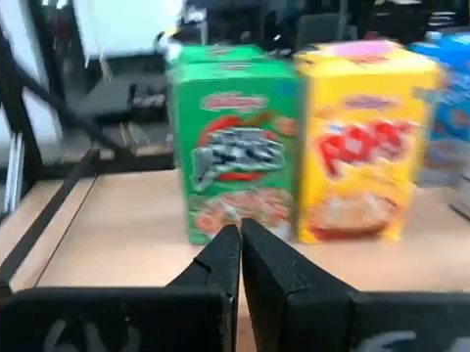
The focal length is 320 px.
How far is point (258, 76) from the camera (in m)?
0.19
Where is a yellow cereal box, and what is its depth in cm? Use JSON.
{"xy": [373, 81], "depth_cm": 18.3}
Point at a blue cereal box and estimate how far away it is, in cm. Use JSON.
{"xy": [466, 52], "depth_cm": 24.8}
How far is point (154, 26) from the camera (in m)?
3.11
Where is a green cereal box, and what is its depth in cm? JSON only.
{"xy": [234, 98], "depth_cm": 19.1}
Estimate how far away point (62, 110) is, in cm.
64.4
